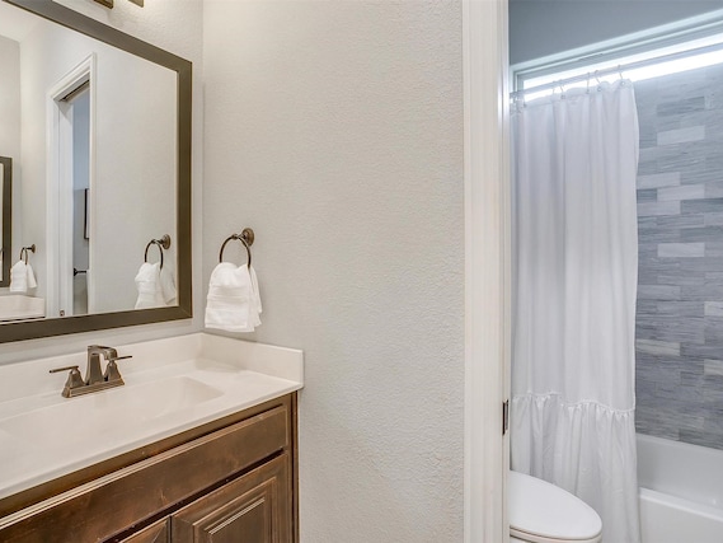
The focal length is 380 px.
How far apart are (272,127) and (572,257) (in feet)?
4.59

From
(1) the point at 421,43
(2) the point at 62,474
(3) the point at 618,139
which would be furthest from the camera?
(3) the point at 618,139

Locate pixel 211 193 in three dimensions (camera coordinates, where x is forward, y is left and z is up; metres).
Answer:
(1.42, 0.56, 0.29)

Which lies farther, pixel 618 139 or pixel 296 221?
pixel 618 139

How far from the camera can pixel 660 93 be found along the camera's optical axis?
1.93 m

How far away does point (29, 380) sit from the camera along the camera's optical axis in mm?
1017

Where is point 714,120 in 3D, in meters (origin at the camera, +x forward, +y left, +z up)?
(1.82, -1.72, 0.74)

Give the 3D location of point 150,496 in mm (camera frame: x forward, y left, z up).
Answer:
(795, 436, -466)

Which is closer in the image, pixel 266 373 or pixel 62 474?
pixel 62 474

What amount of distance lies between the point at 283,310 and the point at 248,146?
571mm

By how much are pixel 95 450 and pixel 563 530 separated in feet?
4.41

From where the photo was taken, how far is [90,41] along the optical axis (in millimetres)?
1161

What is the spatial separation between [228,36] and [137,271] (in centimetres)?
88

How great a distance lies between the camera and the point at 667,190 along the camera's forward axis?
1928mm

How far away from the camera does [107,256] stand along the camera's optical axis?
1.21 m

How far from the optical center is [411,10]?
928mm

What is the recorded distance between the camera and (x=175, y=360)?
1.34m

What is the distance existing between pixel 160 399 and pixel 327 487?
0.57 m

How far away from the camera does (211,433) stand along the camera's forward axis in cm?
92

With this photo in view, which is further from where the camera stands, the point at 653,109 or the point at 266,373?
the point at 653,109

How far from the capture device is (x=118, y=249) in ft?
4.06

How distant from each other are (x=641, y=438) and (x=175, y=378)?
2.27 meters

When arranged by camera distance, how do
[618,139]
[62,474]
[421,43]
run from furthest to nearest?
[618,139] → [421,43] → [62,474]
